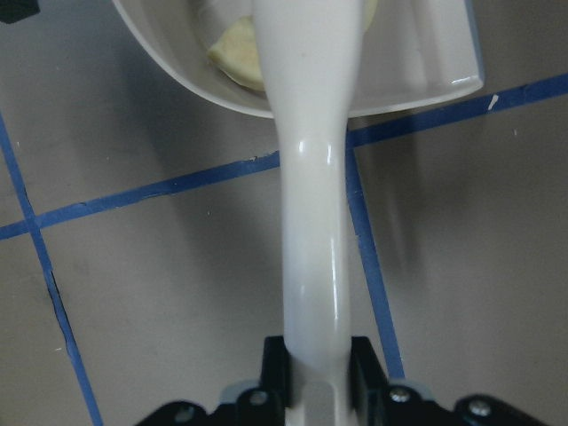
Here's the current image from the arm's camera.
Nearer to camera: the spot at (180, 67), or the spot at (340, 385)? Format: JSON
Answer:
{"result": "spot at (340, 385)"}
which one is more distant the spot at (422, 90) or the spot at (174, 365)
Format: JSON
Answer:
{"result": "spot at (174, 365)"}
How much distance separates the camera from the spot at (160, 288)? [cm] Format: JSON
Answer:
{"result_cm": 29.1}
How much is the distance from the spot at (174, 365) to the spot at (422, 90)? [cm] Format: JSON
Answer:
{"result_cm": 24.8}
